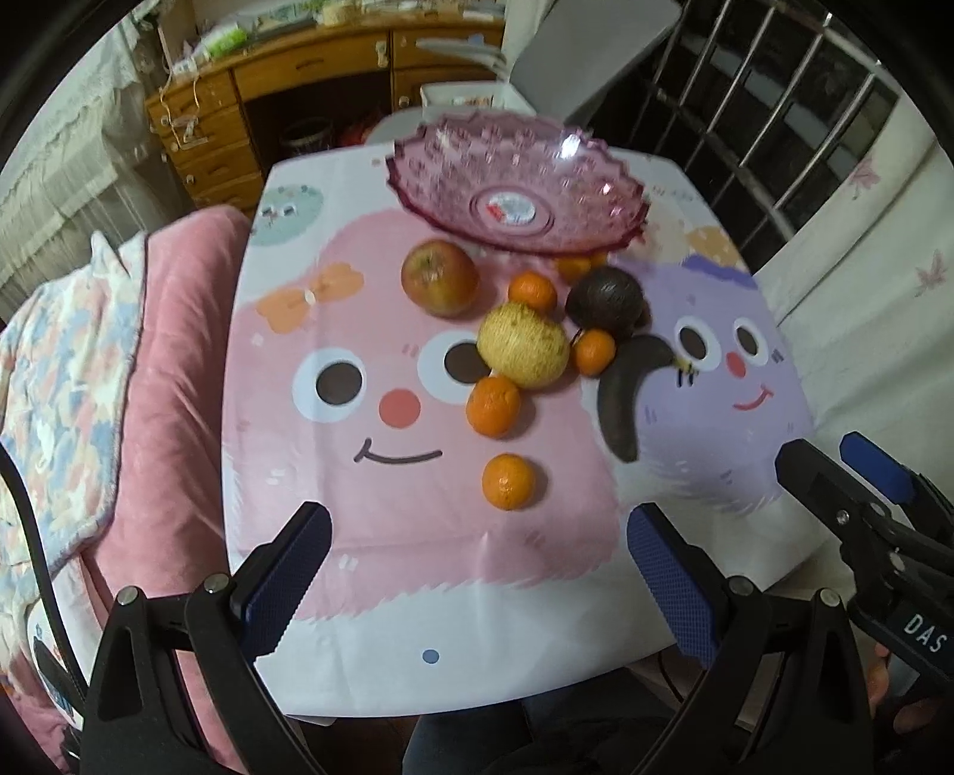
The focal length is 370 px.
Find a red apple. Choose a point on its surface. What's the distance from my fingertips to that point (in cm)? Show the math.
Where the fingertips would meet: at (474, 500), depth ≈ 13.1 cm
Red apple: at (440, 276), depth ≈ 27.9 cm
Forward = object depth − fingertip depth = 27.9 − 13.1 = 14.8 cm
Right of the fingertips ≈ -2.7 cm
Down from the fingertips ≈ -13.7 cm
Distance = √(forward² + right² + down²) = √(14.8² + (-2.7)² + (-13.7)²) = 20.3 cm
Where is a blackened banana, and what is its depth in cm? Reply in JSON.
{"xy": [626, 394], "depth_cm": 29.4}
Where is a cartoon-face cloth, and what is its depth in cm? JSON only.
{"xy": [418, 597], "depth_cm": 24.8}
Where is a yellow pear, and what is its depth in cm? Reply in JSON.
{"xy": [523, 344], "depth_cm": 26.0}
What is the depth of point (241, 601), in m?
0.062
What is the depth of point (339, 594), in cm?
24.2
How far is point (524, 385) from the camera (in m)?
0.279
